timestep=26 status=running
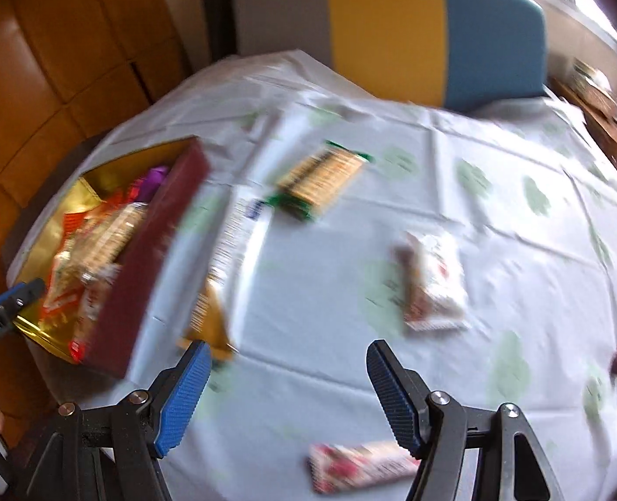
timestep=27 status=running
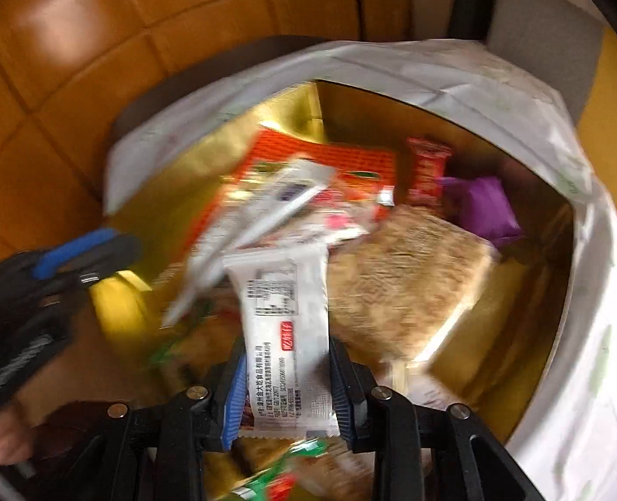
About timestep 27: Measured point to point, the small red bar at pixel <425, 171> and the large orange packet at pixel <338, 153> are 0.082 m apart.
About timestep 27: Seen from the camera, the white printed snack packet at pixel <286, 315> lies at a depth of 0.108 m.
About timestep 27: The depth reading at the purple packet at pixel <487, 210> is 0.151 m.
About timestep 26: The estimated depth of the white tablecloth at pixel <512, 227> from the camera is 0.216 m.
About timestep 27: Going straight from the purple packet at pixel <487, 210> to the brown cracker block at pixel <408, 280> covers 0.087 m.
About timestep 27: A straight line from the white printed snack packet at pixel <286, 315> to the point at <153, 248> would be 0.172 m long.
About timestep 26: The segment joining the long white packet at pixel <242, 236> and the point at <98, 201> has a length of 0.346 m.
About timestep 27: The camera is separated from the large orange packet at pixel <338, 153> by 0.237 m.
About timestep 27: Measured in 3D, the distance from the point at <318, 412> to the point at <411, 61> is 0.531 m.
